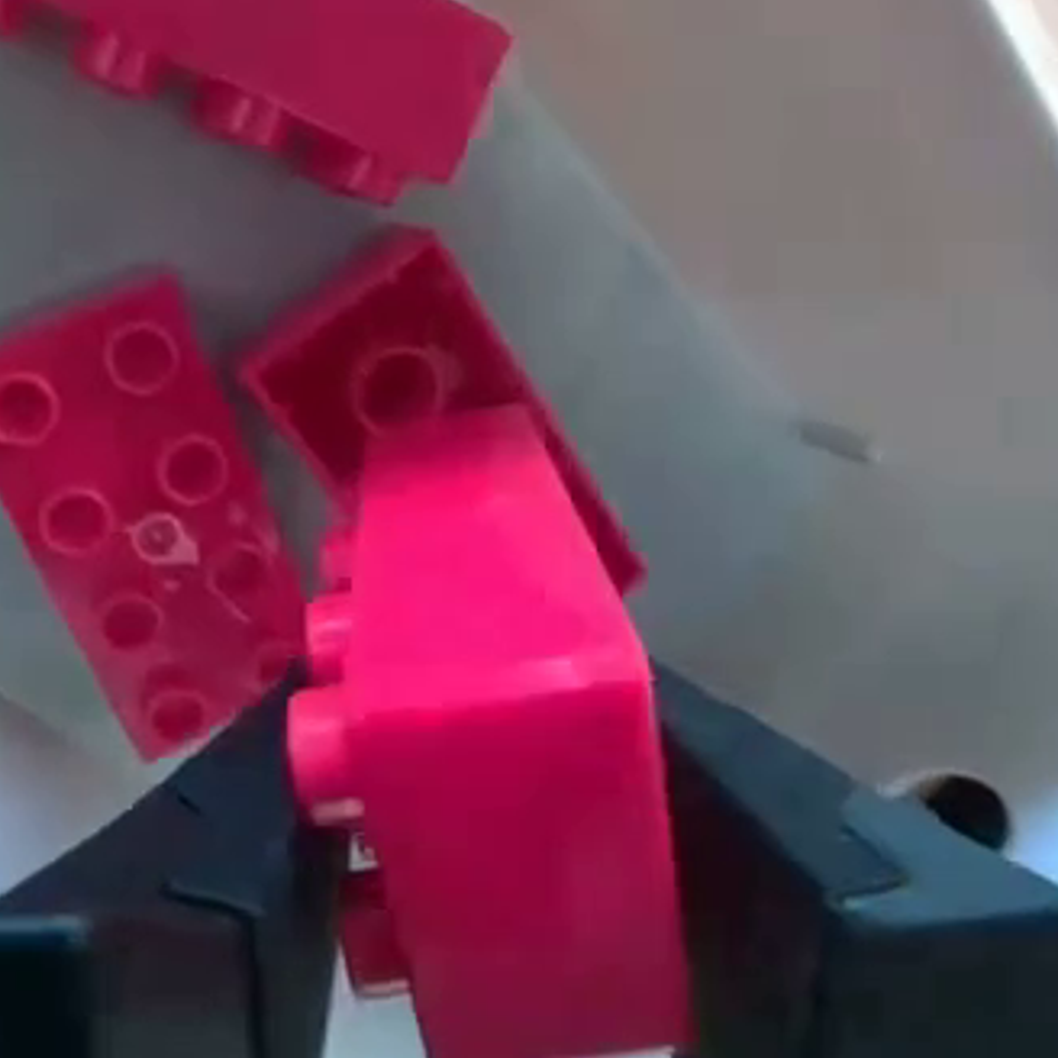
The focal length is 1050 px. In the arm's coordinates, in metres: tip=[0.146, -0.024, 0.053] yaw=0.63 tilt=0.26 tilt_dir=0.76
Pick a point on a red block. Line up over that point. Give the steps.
Red block: pixel (88, 404)
Spot straight below the gripper: (356, 520)
Error right in the image ≈ -0.037 m
Error up in the image ≈ 0.023 m
Image right, in the arm's axes = (cos(yaw), sin(yaw)) = (cos(0.63), sin(0.63)) = (0.808, 0.589)
Image up, in the arm's axes = (-sin(yaw), cos(yaw)) = (-0.589, 0.808)
Move = error right · image right + error up · image up = -0.037 · (0.808, 0.589) + 0.023 · (-0.589, 0.808) = (-0.043, -0.003) m
New position = tip + move = (0.146, -0.024) + (-0.043, -0.003) = (0.103, -0.027) m
Distance to move = √((-0.043)² + (-0.003)²) = 0.043 m
Lined up before moving (within 0.02 m)? 0.043 ≥ 0.02, so no
